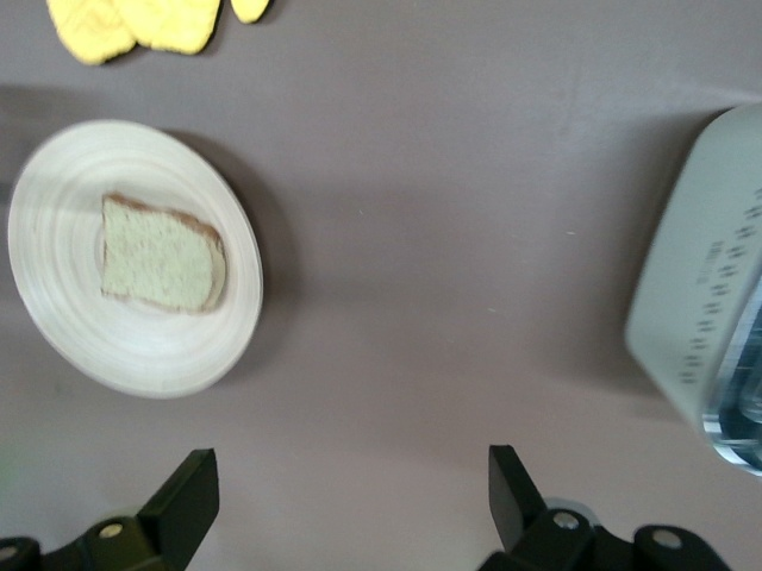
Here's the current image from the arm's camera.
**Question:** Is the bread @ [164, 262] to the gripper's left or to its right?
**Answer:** Left.

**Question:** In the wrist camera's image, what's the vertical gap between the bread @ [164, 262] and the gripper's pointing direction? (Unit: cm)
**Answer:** Move 4.8 cm up.

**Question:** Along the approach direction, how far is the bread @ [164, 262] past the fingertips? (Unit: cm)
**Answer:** About 33.6 cm.

